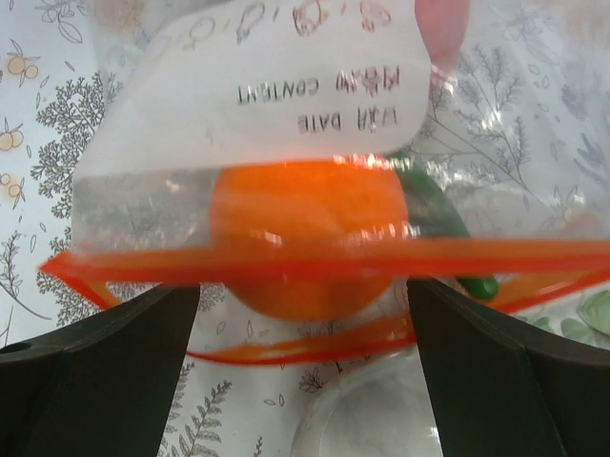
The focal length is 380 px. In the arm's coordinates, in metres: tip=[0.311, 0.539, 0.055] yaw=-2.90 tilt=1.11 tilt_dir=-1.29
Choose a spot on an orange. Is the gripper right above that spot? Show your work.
Orange: at (293, 204)
Spot straight below the gripper: (307, 287)
Error right in the image ≈ 0.000 m
Error up in the image ≈ 0.023 m
Image right, in the arm's axes = (cos(yaw), sin(yaw)) = (cos(-2.90), sin(-2.90)) = (-0.971, -0.239)
Image up, in the arm's axes = (-sin(yaw), cos(yaw)) = (0.239, -0.971)
Move = error right × image right + error up × image up = 0.000 × (-0.971, -0.239) + 0.023 × (0.239, -0.971) = (0.005, -0.022) m
Goal = tip + move = (0.311, 0.539) + (0.005, -0.022) = (0.316, 0.517) m
Distance to move = √(0.005² + (-0.022)²) = 0.023 m
Lined up (within 0.02 m)? 0.023 ≥ 0.02, so no
